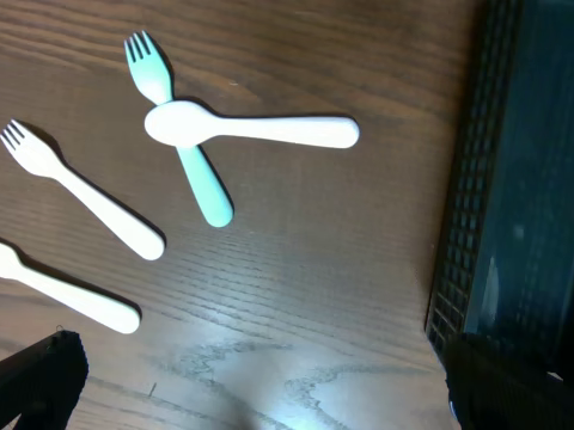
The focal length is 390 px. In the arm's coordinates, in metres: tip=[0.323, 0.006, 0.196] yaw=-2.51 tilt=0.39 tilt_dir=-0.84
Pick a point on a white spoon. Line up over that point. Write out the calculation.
White spoon: pixel (181, 124)
Going straight down, the gripper lands at: (270, 241)
Error right in the image ≈ -0.068 m
Error up in the image ≈ 0.088 m
Image right, in the arm's axes = (cos(yaw), sin(yaw)) = (cos(-2.51), sin(-2.51)) = (-0.807, -0.590)
Image up, in the arm's axes = (-sin(yaw), cos(yaw)) = (0.590, -0.807)
Move = error right × image right + error up × image up = -0.068 × (-0.807, -0.590) + 0.088 × (0.590, -0.807) = (0.107, -0.031) m
Target = tip + move = (0.323, 0.006) + (0.107, -0.031) = (0.430, -0.025) m
Distance to move = √(0.107² + (-0.031)²) = 0.111 m
Lined up to begin with (within 0.02 m)? 0.111 ≥ 0.02, so no
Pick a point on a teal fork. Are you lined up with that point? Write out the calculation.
Teal fork: pixel (150, 71)
Going straight down, the gripper lands at: (270, 241)
Error right in the image ≈ -0.091 m
Error up in the image ≈ 0.128 m
Image right, in the arm's axes = (cos(yaw), sin(yaw)) = (cos(-2.51), sin(-2.51)) = (-0.807, -0.590)
Image up, in the arm's axes = (-sin(yaw), cos(yaw)) = (0.590, -0.807)
Move = error right × image right + error up × image up = -0.091 × (-0.807, -0.590) + 0.128 × (0.590, -0.807) = (0.149, -0.050) m
Target = tip + move = (0.323, 0.006) + (0.149, -0.050) = (0.472, -0.044) m
Distance to move = √(0.149² + (-0.050)²) = 0.157 m
Lined up (within 0.02 m)? 0.157 ≥ 0.02, so no
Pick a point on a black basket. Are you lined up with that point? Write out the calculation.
Black basket: pixel (537, 263)
Going straight down, the gripper lands at: (270, 241)
Error right in the image ≈ 0.198 m
Error up in the image ≈ -0.011 m
Image right, in the arm's axes = (cos(yaw), sin(yaw)) = (cos(-2.51), sin(-2.51)) = (-0.807, -0.590)
Image up, in the arm's axes = (-sin(yaw), cos(yaw)) = (0.590, -0.807)
Move = error right × image right + error up × image up = 0.198 × (-0.807, -0.590) + (-0.011) × (0.590, -0.807) = (-0.166, -0.108) m
Target = tip + move = (0.323, 0.006) + (-0.166, -0.108) = (0.157, -0.102) m
Distance to move = √((-0.166)² + (-0.108)²) = 0.198 m
Lined up (within 0.02 m)? 0.198 ≥ 0.02, so no
